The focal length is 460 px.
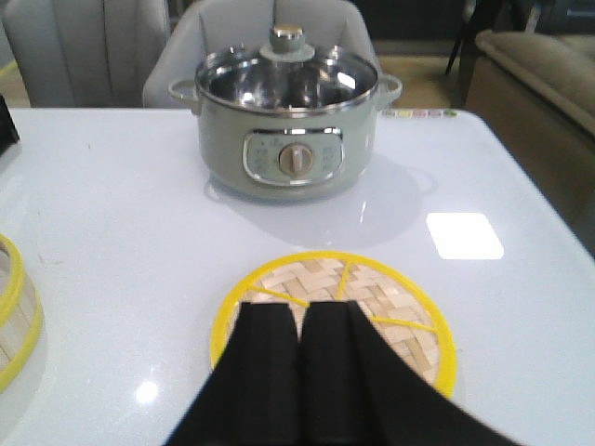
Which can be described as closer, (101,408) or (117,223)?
(101,408)

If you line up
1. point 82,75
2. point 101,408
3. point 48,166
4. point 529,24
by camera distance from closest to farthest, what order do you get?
point 101,408 → point 48,166 → point 82,75 → point 529,24

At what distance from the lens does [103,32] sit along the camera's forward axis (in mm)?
1353

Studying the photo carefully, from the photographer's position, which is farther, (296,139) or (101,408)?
(296,139)

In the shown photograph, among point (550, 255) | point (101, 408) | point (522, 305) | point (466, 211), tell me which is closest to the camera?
point (101, 408)

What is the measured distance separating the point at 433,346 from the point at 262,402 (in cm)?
36.7

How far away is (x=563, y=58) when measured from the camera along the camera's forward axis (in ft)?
4.152

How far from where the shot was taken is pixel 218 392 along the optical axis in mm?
80

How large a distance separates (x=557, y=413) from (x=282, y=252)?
0.993ft

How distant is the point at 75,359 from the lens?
0.416 meters

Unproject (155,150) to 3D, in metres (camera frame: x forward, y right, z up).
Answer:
(0.704, -0.213, 0.096)

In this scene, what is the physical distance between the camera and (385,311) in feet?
1.403

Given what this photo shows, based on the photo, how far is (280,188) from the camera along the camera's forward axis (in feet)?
1.854

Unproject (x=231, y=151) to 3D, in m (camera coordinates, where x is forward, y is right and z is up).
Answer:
(0.554, -0.076, 0.073)

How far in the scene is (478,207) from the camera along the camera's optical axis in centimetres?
61.2

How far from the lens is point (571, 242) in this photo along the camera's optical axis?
561 millimetres

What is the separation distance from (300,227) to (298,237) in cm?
2.0

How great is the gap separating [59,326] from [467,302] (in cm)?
40.8

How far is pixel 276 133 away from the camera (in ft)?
1.703

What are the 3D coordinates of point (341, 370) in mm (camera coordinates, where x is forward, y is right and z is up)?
(91, 9, -31)

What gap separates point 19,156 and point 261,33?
495 mm

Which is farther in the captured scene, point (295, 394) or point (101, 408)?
point (101, 408)

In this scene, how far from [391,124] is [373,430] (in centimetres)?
76.4
